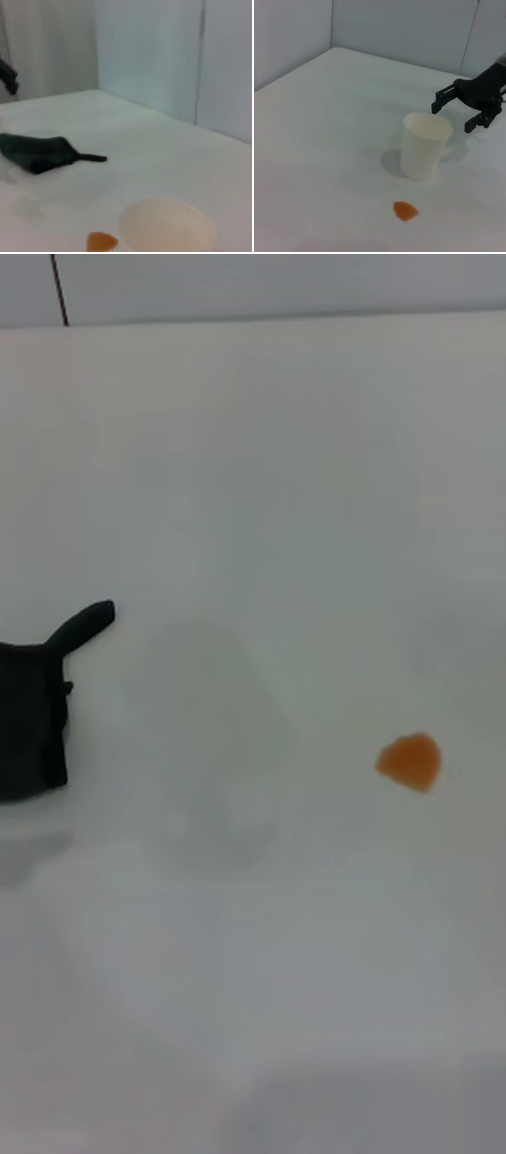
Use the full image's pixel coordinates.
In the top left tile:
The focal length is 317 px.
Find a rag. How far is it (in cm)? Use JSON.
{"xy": [36, 152], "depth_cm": 49.1}
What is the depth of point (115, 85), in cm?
86.1
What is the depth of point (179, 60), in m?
0.650
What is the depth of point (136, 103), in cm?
79.9
